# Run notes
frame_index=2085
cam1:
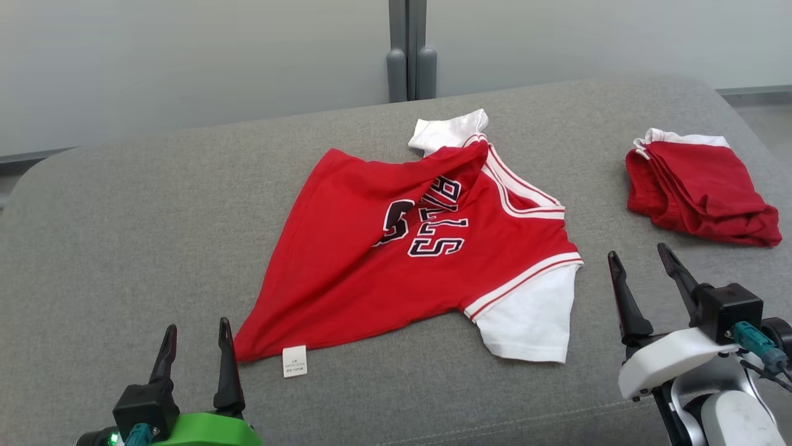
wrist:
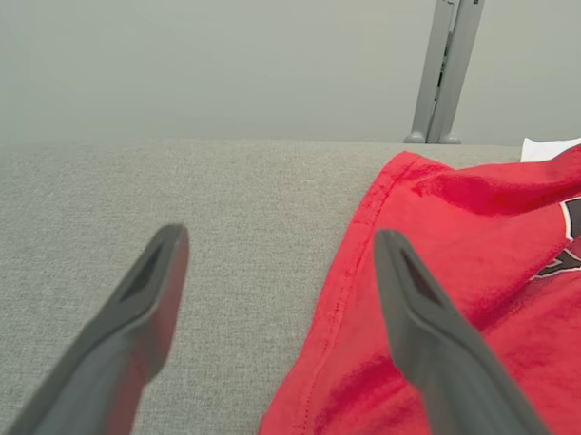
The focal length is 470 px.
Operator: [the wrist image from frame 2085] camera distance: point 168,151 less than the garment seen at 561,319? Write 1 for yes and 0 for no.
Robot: 0
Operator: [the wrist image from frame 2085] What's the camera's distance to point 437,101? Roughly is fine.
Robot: 85 cm
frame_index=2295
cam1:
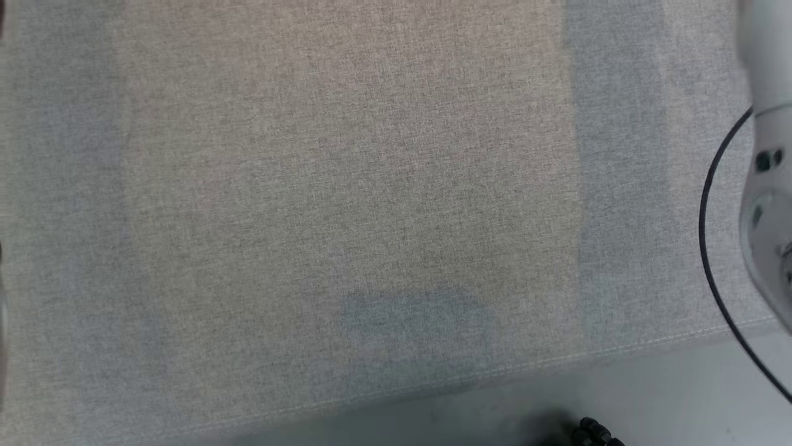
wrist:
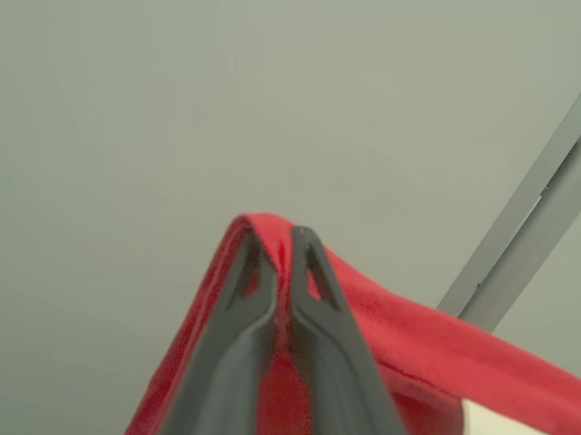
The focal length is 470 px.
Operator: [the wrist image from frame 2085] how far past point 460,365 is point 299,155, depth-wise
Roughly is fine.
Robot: 40 cm
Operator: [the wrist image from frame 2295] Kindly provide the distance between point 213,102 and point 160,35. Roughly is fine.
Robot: 8 cm
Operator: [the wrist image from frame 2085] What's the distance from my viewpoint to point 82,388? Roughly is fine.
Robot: 6 cm
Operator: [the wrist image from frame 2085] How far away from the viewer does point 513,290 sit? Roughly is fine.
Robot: 27 cm
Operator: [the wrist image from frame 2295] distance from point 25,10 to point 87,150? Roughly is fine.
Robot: 13 cm
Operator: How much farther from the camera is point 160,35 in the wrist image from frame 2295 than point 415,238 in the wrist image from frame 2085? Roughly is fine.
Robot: 8 cm
